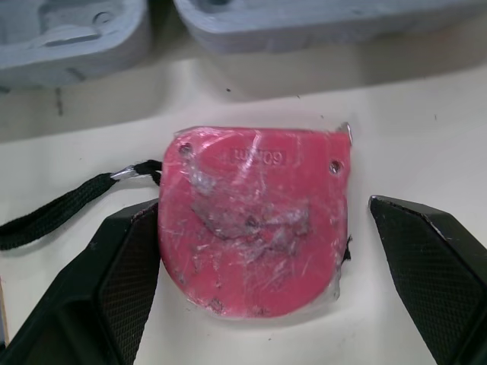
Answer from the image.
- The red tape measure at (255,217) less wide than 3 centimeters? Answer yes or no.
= No.
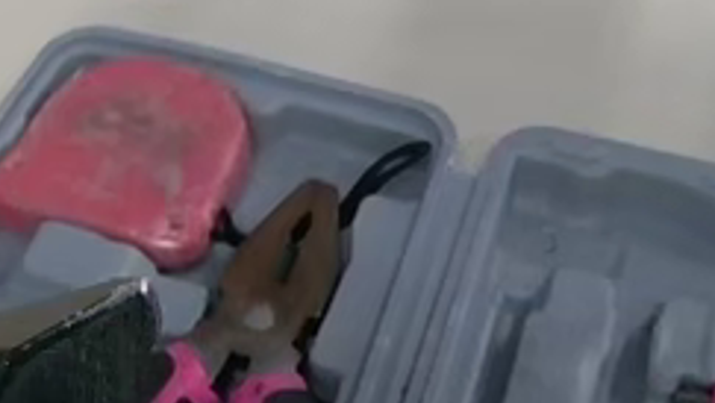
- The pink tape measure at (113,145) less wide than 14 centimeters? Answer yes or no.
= Yes.
